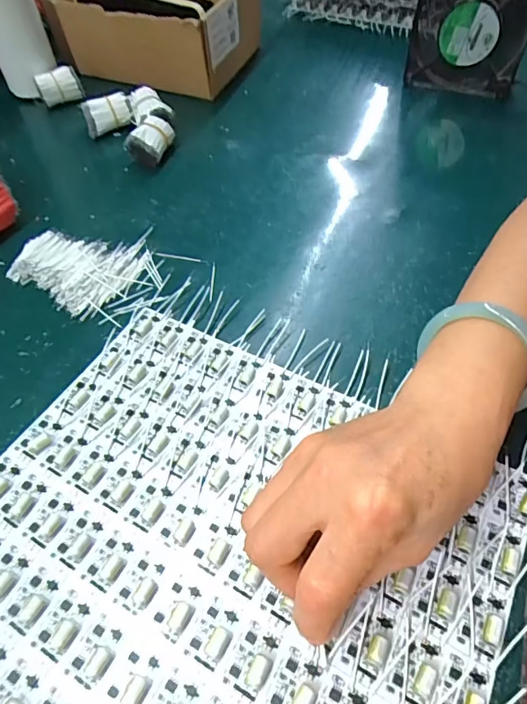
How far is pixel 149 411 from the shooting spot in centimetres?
30.7

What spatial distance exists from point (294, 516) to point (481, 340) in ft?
0.446

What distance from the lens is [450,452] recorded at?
20.0cm

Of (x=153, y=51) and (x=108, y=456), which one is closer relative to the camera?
(x=108, y=456)

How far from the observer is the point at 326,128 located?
0.504 metres

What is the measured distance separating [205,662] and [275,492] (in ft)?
0.296

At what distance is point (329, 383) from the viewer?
1.030ft

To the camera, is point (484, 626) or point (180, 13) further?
point (180, 13)

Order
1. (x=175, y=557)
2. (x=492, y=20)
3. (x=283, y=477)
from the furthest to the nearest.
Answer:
(x=492, y=20), (x=175, y=557), (x=283, y=477)

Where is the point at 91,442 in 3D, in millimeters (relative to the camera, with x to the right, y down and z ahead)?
(-108, 57, 294)

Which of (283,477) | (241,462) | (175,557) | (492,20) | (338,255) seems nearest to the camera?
(283,477)

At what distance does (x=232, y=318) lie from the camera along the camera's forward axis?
0.354m

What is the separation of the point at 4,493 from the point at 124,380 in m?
0.097

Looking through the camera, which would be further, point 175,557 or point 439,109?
point 439,109

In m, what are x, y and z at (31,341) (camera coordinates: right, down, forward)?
(-0.173, -0.008, 0.346)

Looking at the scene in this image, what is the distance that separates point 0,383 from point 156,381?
4.27 inches

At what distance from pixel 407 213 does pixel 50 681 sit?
413 millimetres

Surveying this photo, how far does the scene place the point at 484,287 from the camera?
0.282 meters

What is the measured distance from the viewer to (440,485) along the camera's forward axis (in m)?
0.191

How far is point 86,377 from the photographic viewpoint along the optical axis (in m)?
0.324

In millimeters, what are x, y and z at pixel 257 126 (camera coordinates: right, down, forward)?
(-7, -244, 506)

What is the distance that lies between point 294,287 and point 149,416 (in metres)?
0.151

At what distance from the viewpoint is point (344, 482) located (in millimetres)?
182
